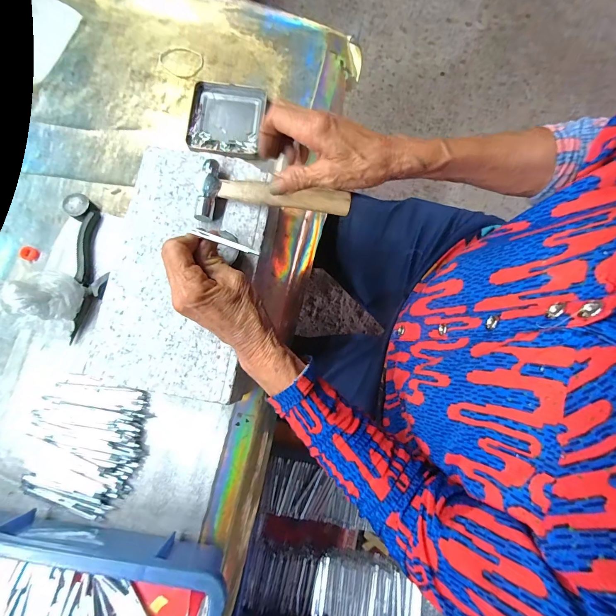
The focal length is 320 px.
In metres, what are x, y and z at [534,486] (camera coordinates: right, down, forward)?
(0.117, 0.092, 0.167)

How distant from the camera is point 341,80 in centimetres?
46.3

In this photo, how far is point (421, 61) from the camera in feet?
3.614

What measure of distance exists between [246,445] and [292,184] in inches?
11.51

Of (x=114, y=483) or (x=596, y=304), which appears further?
(x=114, y=483)

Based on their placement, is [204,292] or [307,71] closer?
[204,292]

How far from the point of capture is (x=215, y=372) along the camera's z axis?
0.303 metres

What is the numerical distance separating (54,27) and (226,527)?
0.708 meters

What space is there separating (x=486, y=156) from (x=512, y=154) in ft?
0.080

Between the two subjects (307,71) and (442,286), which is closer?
(442,286)

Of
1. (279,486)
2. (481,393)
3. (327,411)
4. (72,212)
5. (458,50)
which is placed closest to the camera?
(481,393)

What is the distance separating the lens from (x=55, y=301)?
13.65 inches

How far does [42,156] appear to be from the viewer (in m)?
0.426

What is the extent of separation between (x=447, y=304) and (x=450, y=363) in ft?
0.224

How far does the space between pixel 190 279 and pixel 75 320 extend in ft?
0.773

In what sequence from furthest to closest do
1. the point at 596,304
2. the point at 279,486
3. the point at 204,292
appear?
the point at 279,486, the point at 204,292, the point at 596,304

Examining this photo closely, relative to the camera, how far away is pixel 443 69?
1.089 meters

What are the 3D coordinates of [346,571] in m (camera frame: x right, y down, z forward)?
(0.067, 0.458, 0.560)

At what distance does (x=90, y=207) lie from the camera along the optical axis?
40.5cm

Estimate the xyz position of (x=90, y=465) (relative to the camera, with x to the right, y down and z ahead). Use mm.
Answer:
(-234, 169, 346)

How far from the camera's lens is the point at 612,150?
0.246 meters

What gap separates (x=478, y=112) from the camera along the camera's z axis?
1.053 metres

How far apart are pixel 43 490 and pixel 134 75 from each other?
534mm
